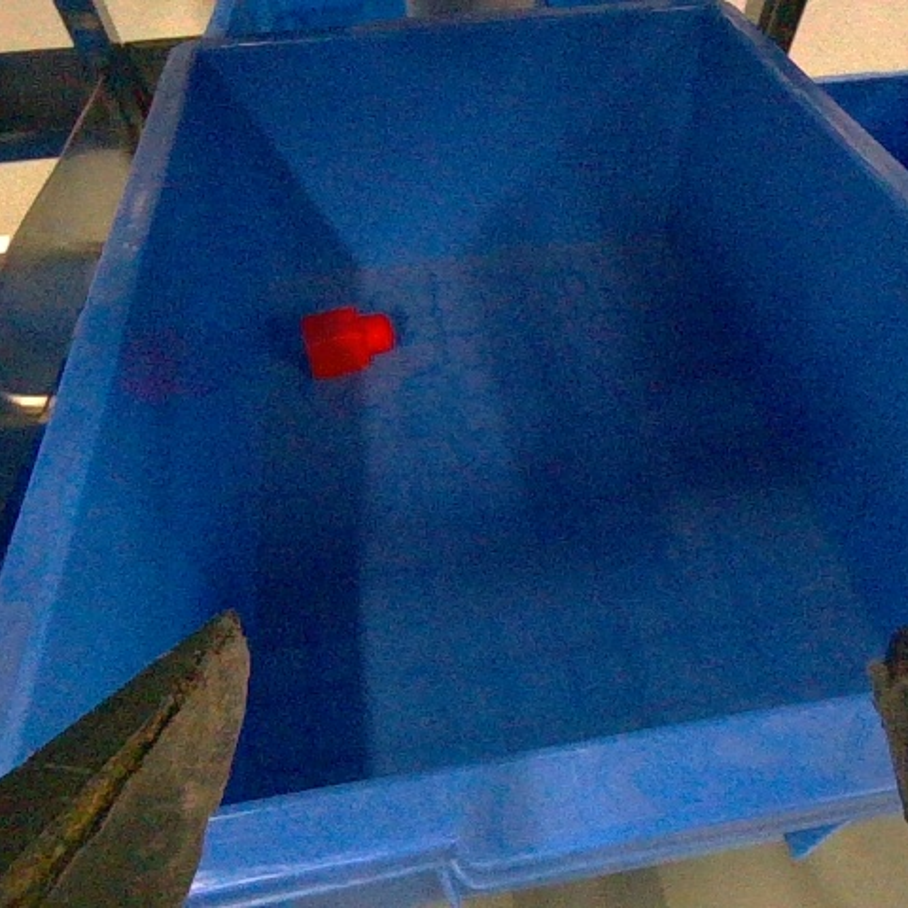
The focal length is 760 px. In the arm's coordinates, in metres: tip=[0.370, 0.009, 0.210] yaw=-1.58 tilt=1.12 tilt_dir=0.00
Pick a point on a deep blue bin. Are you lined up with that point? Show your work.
Deep blue bin: pixel (630, 795)
Spot straight below the gripper: (544, 772)
Error right in the picture ≈ 0.018 m
Error up in the picture ≈ -0.005 m
Picture right, in the arm's axes = (cos(yaw), sin(yaw)) = (cos(-1.58), sin(-1.58)) = (-0.009, -1.000)
Picture up, in the arm's axes = (-sin(yaw), cos(yaw)) = (1.000, -0.009)
Move = error right × picture right + error up × picture up = 0.018 × (-0.009, -1.000) + (-0.005) × (1.000, -0.009) = (-0.005, -0.018) m
Goal = tip + move = (0.370, 0.009) + (-0.005, -0.018) = (0.365, -0.009) m
Length of the move = √((-0.005)² + (-0.018)²) = 0.019 m
Lined up (within 0.02 m)? 0.019 < 0.02, so yes
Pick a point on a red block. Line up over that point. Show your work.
Red block: pixel (345, 343)
Spot straight below the gripper: (544, 772)
Error right in the picture ≈ -0.119 m
Error up in the picture ≈ 0.309 m
Picture right, in the arm's axes = (cos(yaw), sin(yaw)) = (cos(-1.58), sin(-1.58)) = (-0.009, -1.000)
Picture up, in the arm's axes = (-sin(yaw), cos(yaw)) = (1.000, -0.009)
Move = error right × picture right + error up × picture up = -0.119 × (-0.009, -1.000) + 0.309 × (1.000, -0.009) = (0.310, 0.116) m
Goal = tip + move = (0.370, 0.009) + (0.310, 0.116) = (0.680, 0.125) m
Length of the move = √(0.310² + 0.116²) = 0.331 m
Lined up already (within 0.02 m)? 0.331 ≥ 0.02, so no
